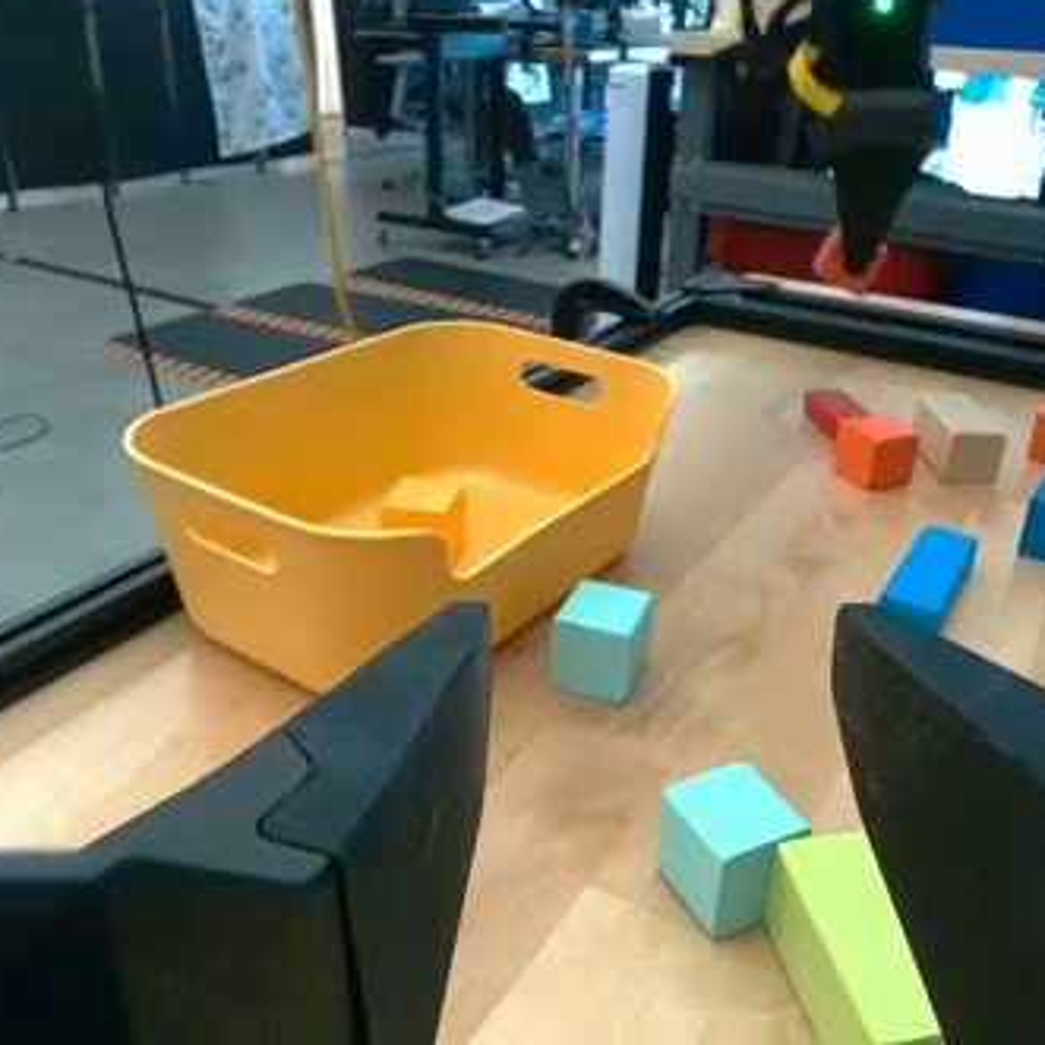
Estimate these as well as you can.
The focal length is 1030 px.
How wide is the light-blue cube near 730,819, for grasping purposes, in mm? 37 millimetres
Measure the straight-line distance from the small orange cube near 427,503 to the yellow tray near 276,459. In mm, please. 78 millimetres
